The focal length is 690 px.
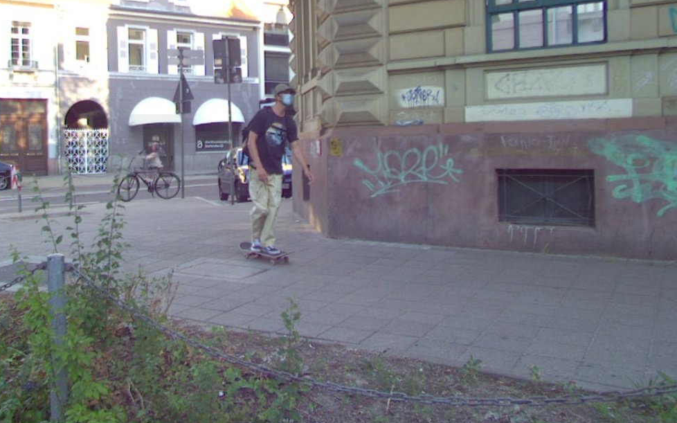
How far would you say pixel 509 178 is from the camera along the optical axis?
301 inches

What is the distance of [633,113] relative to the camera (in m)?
7.03

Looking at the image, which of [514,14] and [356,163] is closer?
[514,14]

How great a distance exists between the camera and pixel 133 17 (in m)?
33.8

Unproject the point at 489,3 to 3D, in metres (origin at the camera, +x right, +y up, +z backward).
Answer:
(1.57, 2.16, -7.62)

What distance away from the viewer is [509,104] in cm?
752

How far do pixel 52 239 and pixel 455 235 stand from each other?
5.17 metres

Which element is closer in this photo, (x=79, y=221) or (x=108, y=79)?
(x=79, y=221)

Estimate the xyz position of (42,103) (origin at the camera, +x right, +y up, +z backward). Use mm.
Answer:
(-14186, 5002, -31137)

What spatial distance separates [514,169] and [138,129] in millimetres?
31114

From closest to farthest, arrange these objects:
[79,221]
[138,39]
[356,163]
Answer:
[356,163] < [79,221] < [138,39]

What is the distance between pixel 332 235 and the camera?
27.5 feet

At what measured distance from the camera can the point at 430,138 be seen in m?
7.76

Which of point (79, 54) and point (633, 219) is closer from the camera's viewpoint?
point (633, 219)

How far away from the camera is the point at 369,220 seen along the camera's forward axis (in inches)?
319

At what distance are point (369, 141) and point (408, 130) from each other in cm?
46

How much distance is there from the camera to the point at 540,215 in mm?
7600

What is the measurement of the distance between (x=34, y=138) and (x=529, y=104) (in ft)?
94.3

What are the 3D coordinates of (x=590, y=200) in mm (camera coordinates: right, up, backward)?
(2394, 135, -7396)

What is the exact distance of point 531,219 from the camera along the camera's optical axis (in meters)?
7.61

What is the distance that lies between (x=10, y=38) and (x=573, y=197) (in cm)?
2934

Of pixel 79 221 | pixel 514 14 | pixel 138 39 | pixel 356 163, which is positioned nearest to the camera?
pixel 514 14

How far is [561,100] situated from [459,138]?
3.33 feet
